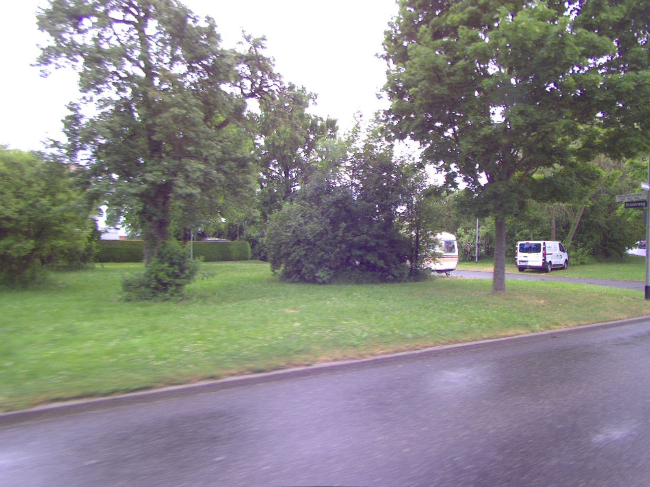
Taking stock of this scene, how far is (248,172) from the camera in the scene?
1211 cm

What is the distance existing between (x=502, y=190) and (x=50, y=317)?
9882 mm

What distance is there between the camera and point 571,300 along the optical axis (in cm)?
1003

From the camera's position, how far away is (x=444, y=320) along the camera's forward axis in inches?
271

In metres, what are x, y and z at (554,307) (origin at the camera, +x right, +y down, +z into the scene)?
(5.13, 1.36, 8.92)

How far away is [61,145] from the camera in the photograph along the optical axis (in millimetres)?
10977

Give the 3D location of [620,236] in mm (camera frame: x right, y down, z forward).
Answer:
(25863, -551, 34904)

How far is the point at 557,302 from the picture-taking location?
31.2 ft

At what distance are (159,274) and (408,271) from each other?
10.1 m

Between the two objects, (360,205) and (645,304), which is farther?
(360,205)

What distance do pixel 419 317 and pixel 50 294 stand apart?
10104 millimetres

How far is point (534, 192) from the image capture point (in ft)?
35.6

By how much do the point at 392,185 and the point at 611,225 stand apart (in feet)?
83.6

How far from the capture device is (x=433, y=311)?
7.17 m

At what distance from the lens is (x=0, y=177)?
42.6 ft

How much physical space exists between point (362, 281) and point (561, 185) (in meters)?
6.64

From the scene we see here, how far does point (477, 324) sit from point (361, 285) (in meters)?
5.73

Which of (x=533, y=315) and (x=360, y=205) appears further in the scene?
(x=360, y=205)

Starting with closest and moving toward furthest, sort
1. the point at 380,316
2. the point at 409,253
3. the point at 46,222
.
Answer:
the point at 380,316, the point at 46,222, the point at 409,253

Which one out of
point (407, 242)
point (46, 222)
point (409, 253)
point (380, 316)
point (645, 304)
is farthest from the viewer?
point (407, 242)

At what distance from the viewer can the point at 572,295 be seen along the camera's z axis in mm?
11137

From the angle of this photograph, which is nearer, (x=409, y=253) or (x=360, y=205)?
(x=360, y=205)

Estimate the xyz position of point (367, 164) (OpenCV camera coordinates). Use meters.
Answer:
(1.65, -2.98, 15.63)
